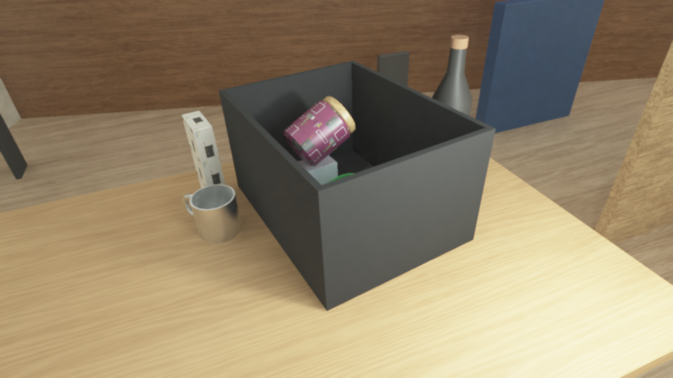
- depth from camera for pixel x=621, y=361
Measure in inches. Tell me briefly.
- Pixel x=621, y=361 sits about 21.5 inches away.
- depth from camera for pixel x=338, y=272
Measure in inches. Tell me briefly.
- Pixel x=338, y=272 sits about 23.5 inches away.
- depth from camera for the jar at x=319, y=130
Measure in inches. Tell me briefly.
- The jar at x=319, y=130 sits about 29.1 inches away.
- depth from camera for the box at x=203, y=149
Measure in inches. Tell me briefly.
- The box at x=203, y=149 sits about 30.9 inches away.
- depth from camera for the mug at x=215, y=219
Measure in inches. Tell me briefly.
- The mug at x=215, y=219 sits about 28.9 inches away.
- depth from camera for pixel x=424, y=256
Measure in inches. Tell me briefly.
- Pixel x=424, y=256 sits about 27.3 inches away.
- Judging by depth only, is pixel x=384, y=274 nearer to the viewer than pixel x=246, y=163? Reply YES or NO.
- YES
